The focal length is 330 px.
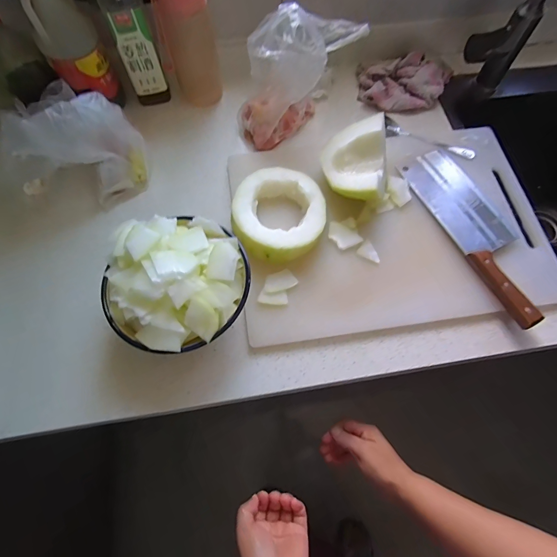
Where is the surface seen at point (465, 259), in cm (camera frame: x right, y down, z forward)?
(26.9, -2.7, 47.2)

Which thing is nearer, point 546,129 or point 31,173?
point 31,173

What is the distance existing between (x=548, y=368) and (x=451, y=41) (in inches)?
48.44

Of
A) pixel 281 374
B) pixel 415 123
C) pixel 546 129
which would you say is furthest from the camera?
pixel 546 129

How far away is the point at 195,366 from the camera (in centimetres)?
43.1

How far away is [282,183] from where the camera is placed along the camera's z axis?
498 millimetres

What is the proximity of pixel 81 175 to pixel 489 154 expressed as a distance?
678 millimetres

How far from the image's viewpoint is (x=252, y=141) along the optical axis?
57.2 centimetres

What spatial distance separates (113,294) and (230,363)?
16.7 cm

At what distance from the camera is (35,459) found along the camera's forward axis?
2.719 feet

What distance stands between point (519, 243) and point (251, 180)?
40.7 centimetres

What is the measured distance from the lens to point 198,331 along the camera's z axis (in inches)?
14.26

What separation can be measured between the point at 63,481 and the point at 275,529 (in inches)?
31.50

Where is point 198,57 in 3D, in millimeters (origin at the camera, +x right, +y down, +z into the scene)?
(-132, -363, 551)

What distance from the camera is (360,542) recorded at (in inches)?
38.33

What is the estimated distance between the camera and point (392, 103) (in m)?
0.60

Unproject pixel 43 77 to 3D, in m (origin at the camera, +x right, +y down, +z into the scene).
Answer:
(-0.367, -0.314, 0.524)

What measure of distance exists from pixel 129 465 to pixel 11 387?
0.91 meters

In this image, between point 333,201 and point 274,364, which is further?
point 333,201

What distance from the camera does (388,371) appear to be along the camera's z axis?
1.406ft

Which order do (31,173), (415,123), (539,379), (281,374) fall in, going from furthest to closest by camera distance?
(539,379)
(415,123)
(31,173)
(281,374)

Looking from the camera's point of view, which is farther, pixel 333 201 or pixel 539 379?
pixel 539 379

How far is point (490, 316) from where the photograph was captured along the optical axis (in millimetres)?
457
